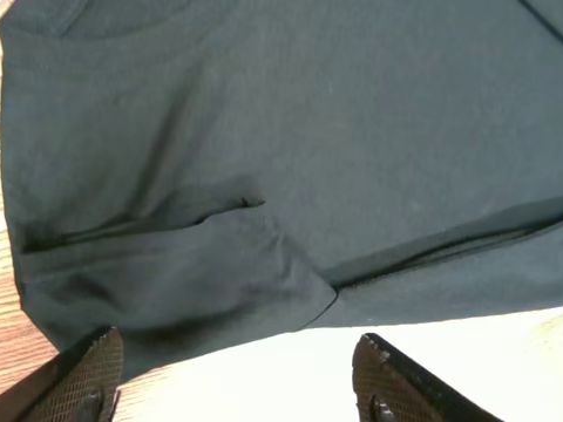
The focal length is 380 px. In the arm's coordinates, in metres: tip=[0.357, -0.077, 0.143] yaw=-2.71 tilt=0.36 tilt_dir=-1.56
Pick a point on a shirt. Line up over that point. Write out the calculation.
Shirt: pixel (310, 152)
Going straight down, the gripper lands at: (202, 233)
Error right in the picture ≈ 0.069 m
Error up in the picture ≈ 0.052 m
Picture right, in the arm's axes = (cos(yaw), sin(yaw)) = (cos(-2.71), sin(-2.71)) = (-0.908, -0.418)
Picture up, in the arm's axes = (-sin(yaw), cos(yaw)) = (0.418, -0.908)
Move = error right · picture right + error up · picture up = 0.069 · (-0.908, -0.418) + 0.052 · (0.418, -0.908) = (-0.041, -0.076) m
New position = tip + move = (0.357, -0.077) + (-0.041, -0.076) = (0.316, -0.153) m
Length of the move = √((-0.041)² + (-0.076)²) = 0.086 m
Lined up before the move (within 0.02 m)? 0.086 ≥ 0.02, so no
